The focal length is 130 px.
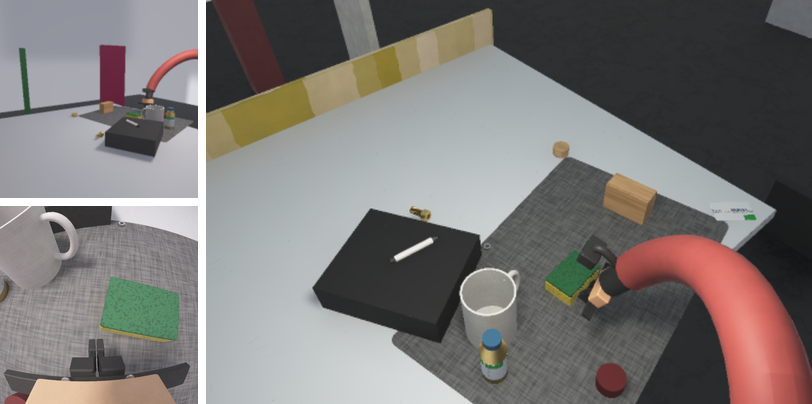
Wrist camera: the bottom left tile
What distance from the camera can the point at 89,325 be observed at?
16.5 centimetres

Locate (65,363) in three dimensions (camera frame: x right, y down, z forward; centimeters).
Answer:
(-4.2, 7.4, 14.8)

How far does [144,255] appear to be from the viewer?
0.204m

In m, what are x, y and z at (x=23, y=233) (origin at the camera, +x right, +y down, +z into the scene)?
(-0.071, -0.068, 0.095)

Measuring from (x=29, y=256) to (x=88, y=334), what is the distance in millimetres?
119

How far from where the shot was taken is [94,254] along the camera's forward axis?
202 millimetres

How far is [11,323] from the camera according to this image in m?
0.163

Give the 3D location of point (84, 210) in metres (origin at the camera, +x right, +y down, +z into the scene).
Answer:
(-0.024, -0.167, 0.186)

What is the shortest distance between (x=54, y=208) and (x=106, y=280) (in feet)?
0.505

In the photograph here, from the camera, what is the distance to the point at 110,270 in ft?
0.629

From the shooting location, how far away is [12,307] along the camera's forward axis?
171 mm

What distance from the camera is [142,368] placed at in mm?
147

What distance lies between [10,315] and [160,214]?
15.94 inches

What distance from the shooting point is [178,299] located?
0.141 meters

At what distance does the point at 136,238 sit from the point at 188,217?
0.261 metres

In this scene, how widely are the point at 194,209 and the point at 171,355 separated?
53.5cm

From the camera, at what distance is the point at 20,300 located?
0.175 m
